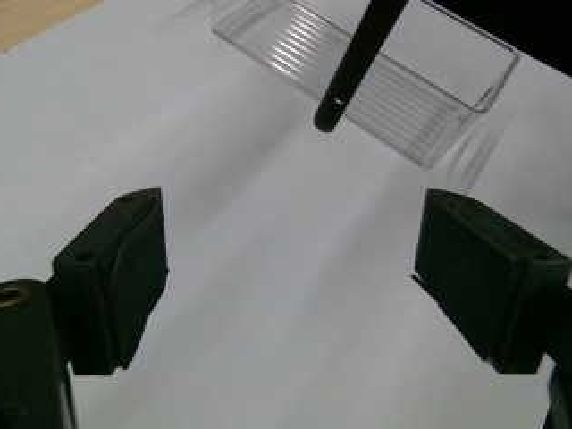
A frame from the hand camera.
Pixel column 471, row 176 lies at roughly 14.0 in from the camera.
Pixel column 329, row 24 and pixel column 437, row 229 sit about 13.7 in from each other.
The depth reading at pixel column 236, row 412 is 8.9 in.
